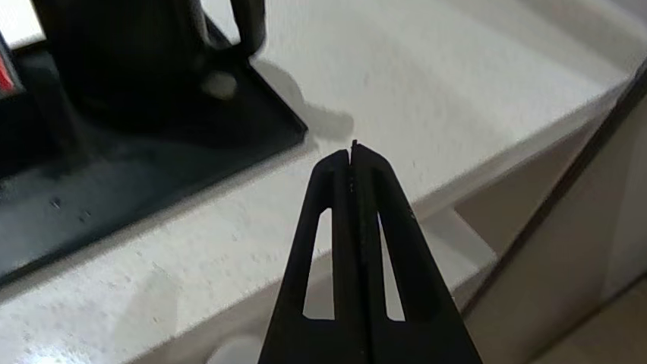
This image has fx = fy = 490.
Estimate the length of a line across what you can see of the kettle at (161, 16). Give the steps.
Real size: about 16.7 cm
Edges: (37, 16), (264, 16)
Apparent size = 264 - 37 = 227 px
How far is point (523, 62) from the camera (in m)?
0.504
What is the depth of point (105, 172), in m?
0.389
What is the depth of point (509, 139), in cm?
44.1
